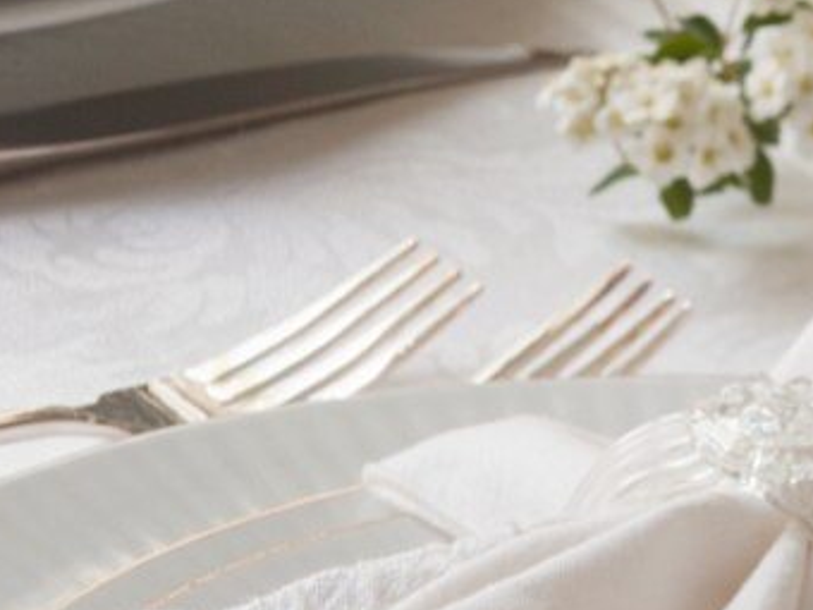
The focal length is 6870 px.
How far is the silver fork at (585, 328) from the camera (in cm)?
132.4
